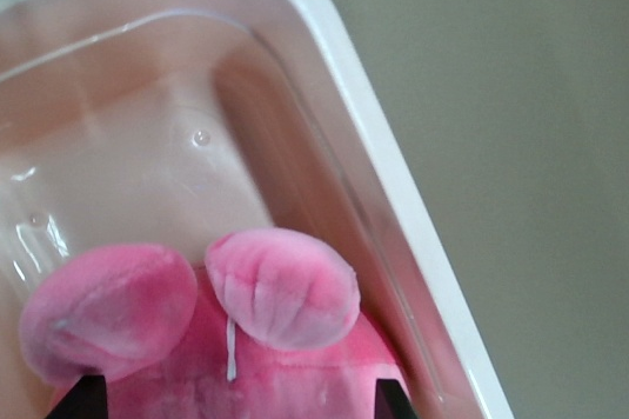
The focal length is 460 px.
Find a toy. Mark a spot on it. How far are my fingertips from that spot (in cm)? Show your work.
Where the fingertips would meet: at (245, 390), depth ≈ 16.4 cm
Toy: at (242, 360), depth ≈ 17.9 cm
Ahead = object depth - fingertip depth = 17.9 - 16.4 = 1.5 cm
Right of the fingertips ≈ -0.2 cm
Down from the fingertips ≈ -0.6 cm
Straight-line distance = √(ahead² + right² + down²) = √(1.5² + (-0.2)² + (-0.6)²) = 1.6 cm
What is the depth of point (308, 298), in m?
0.162
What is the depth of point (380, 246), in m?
0.201
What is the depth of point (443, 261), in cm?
17.5
